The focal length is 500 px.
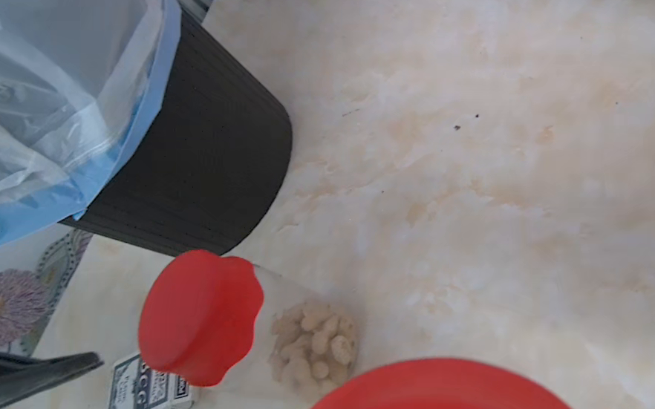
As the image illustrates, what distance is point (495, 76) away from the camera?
1.271 feet

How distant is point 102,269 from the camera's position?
0.67 meters

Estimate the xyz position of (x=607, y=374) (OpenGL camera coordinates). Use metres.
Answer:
(0.157, -0.090, -0.251)

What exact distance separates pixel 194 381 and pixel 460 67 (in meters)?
0.30

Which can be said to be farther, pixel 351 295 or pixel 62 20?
pixel 351 295

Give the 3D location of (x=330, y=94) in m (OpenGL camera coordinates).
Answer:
(0.008, 0.103, -0.518)

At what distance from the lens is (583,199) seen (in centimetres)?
29.9

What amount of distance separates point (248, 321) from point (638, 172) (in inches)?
9.88

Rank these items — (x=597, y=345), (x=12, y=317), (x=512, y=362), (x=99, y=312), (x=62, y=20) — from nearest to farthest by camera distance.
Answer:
1. (x=597, y=345)
2. (x=512, y=362)
3. (x=62, y=20)
4. (x=99, y=312)
5. (x=12, y=317)

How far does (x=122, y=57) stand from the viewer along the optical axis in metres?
0.37

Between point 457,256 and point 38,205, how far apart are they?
0.927 feet

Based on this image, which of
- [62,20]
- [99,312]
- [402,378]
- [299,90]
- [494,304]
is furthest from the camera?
[99,312]

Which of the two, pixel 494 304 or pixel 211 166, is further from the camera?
pixel 211 166

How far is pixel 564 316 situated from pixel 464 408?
0.25 metres

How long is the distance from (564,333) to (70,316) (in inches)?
23.08

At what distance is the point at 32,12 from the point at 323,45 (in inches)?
11.28

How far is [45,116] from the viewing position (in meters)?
0.36

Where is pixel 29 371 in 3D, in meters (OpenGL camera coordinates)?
(-0.085, -0.047, -0.173)

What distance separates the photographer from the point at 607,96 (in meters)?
0.32

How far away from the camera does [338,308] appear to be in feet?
1.26

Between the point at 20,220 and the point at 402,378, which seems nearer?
the point at 402,378

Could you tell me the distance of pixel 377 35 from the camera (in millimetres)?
508

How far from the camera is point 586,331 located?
0.876 ft
